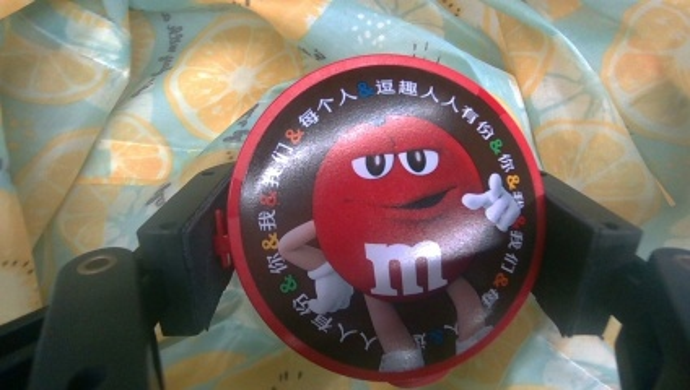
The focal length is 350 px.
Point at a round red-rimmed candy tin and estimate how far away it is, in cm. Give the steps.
Pixel: (386, 199)
Endpoints: (232, 187), (541, 248)
Span in the image = √((541 − 232)² + (248 − 187)²) = 315 px
Real span ≈ 5.9 cm
Distance from the camera = focal length × real span / span in the image = 350 × 5.9 / 315 = 6.6 cm
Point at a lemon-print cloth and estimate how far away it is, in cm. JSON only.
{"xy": [142, 80], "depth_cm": 12.7}
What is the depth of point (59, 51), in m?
0.106
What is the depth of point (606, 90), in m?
0.114
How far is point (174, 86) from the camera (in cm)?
12.4
